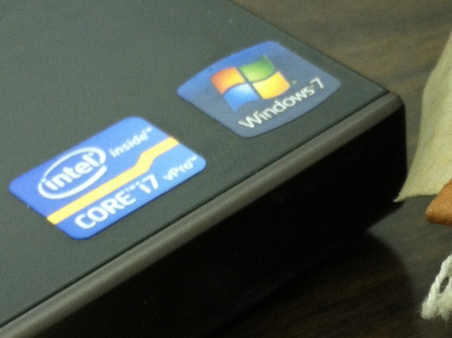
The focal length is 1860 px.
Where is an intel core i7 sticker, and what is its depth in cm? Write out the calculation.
Pixel: (106, 176)
Opposite edges: (26, 204), (194, 150)
Span in pixels = √((194 - 26)² + (204 - 150)²) = 176 px
Actual span ≈ 2.0 cm
Distance = focal length × actual span / span in pixels = 1860 × 2.0 / 176 = 21.1 cm
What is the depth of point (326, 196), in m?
0.217
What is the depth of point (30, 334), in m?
0.192
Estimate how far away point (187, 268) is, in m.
0.205
